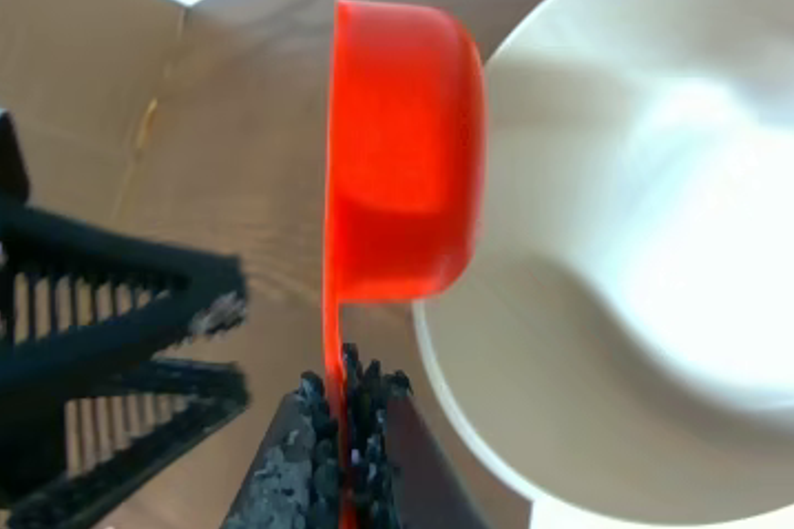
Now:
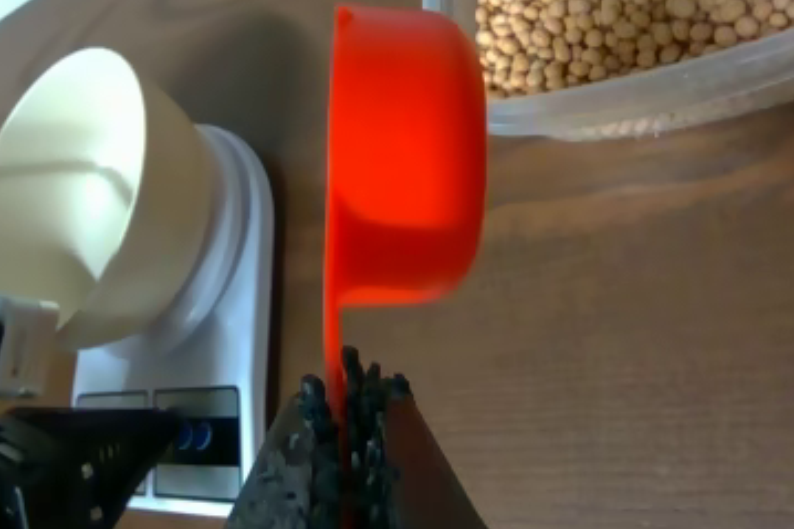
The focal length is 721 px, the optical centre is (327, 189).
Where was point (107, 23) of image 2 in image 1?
out of view
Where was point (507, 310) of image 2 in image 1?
out of view
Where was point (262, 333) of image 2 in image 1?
out of view
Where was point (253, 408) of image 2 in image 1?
out of view
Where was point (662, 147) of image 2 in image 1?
out of view
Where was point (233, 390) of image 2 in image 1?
out of view
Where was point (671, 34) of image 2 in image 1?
out of view
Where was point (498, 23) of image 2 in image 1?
out of view
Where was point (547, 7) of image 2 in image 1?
out of view
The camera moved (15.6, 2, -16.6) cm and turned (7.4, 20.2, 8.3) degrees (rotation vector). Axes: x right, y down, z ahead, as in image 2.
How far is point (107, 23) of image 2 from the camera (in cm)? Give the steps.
Same point in image 1: out of view, so can't triangulate
Depth by eye ≈ 60.6 cm
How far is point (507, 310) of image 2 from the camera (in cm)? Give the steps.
Same point in image 1: out of view, so can't triangulate
Depth by eye ≈ 30.6 cm
